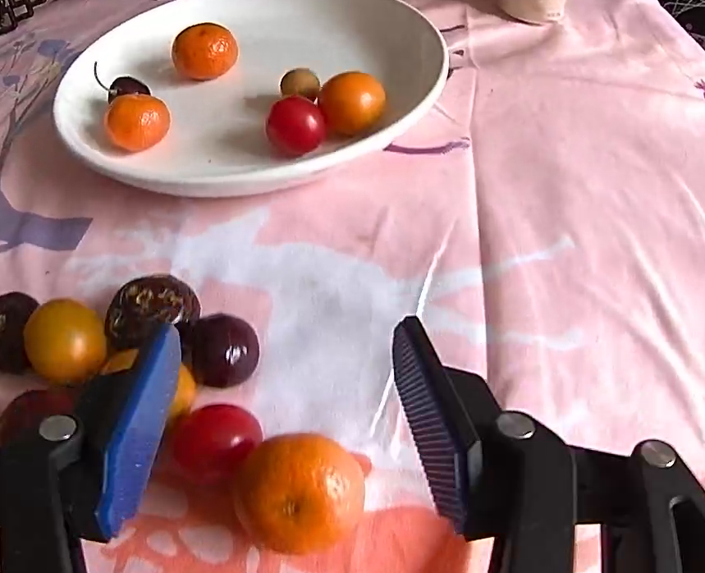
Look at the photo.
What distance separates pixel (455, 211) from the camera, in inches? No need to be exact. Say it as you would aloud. ten inches
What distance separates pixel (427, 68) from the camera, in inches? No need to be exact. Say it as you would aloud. eleven inches
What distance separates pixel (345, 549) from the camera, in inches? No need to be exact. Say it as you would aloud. six inches
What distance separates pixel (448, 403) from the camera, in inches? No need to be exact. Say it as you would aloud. four inches
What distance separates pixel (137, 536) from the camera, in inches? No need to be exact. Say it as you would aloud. six inches
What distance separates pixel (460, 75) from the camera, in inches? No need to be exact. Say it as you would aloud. twelve inches
